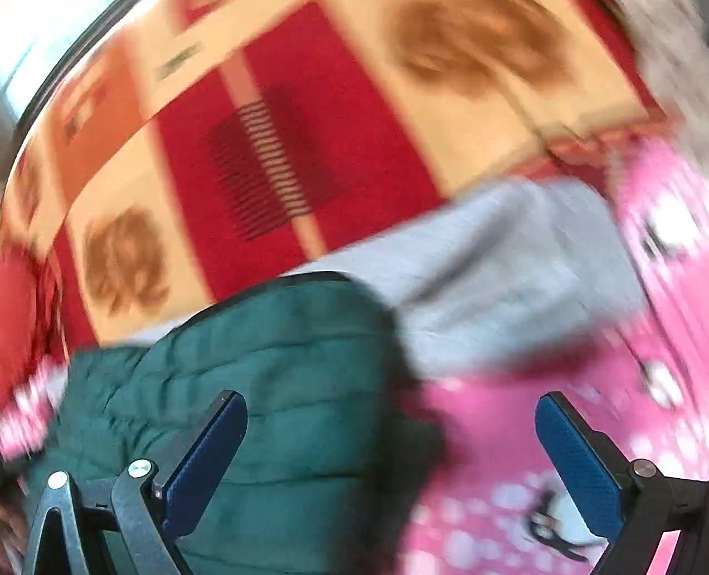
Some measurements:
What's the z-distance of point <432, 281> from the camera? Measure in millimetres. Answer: approx. 250 millimeters
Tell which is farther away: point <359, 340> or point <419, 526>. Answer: point <359, 340>
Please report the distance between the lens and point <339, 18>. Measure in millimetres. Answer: approx. 274 millimeters
